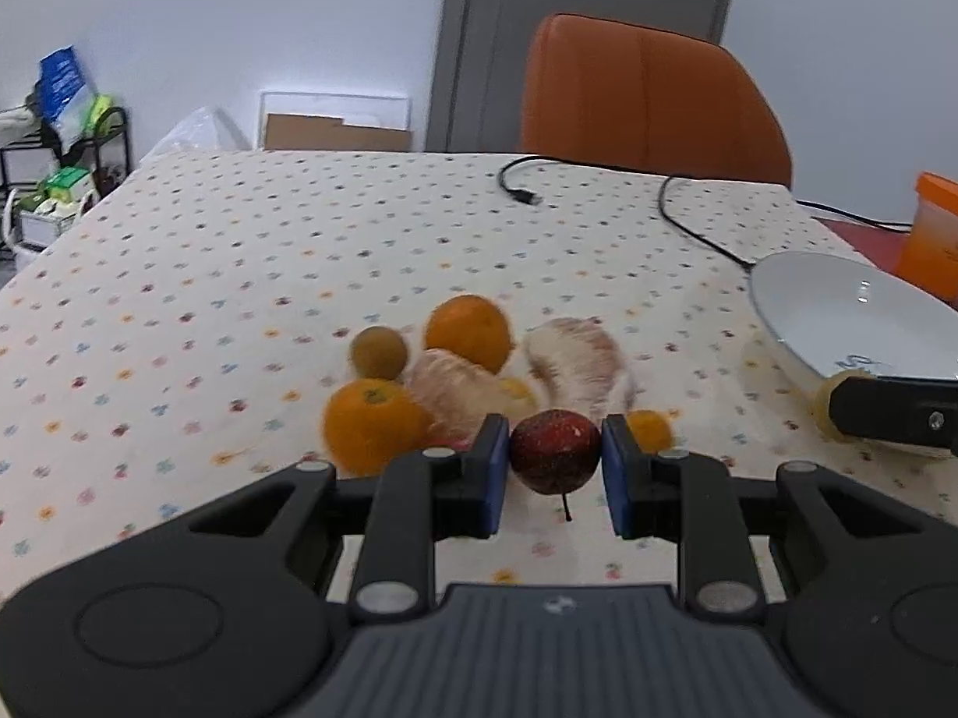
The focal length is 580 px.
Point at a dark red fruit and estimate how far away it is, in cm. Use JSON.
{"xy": [553, 450], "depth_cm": 13.5}
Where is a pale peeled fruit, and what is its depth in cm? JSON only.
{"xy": [574, 359], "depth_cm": 27.6}
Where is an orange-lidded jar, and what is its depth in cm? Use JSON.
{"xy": [956, 218], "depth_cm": 45.8}
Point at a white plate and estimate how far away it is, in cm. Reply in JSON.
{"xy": [835, 313], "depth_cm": 38.2}
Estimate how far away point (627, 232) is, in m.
0.47
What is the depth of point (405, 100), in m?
1.63
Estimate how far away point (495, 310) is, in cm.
26.7
